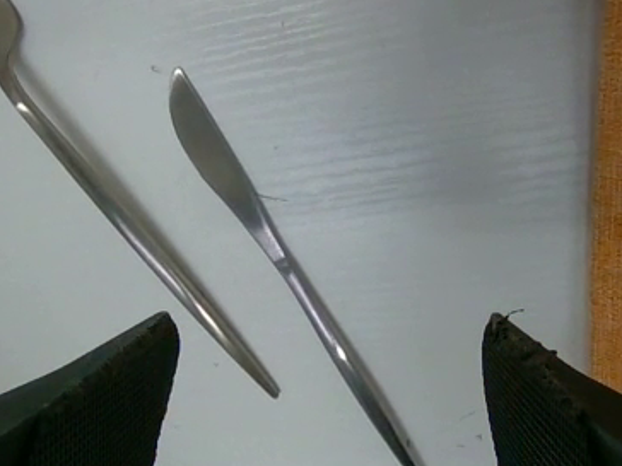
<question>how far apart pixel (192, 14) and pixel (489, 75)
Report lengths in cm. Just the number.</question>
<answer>9.2</answer>
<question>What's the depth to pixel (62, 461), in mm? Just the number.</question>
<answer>96</answer>
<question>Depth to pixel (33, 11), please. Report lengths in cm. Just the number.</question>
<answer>21.6</answer>
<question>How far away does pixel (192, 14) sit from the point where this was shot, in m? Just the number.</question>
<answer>0.207</answer>
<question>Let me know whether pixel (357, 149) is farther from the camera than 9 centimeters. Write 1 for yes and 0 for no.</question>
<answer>1</answer>
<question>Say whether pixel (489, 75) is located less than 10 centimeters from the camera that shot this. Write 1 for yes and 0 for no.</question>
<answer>0</answer>
